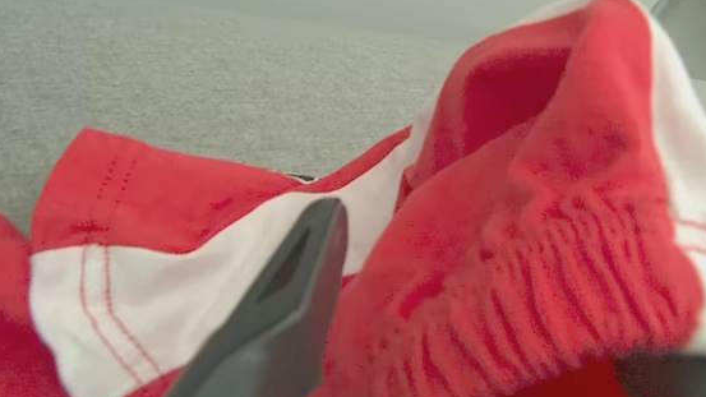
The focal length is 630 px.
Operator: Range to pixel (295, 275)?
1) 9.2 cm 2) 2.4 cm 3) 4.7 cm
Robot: 1) 9.2 cm
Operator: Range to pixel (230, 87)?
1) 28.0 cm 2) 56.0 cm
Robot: 1) 28.0 cm
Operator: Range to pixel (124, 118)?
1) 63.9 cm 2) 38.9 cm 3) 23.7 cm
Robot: 3) 23.7 cm
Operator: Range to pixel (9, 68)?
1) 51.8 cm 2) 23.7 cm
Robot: 2) 23.7 cm
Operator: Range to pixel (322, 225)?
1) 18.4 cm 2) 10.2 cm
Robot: 2) 10.2 cm
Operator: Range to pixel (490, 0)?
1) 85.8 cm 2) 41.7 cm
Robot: 1) 85.8 cm
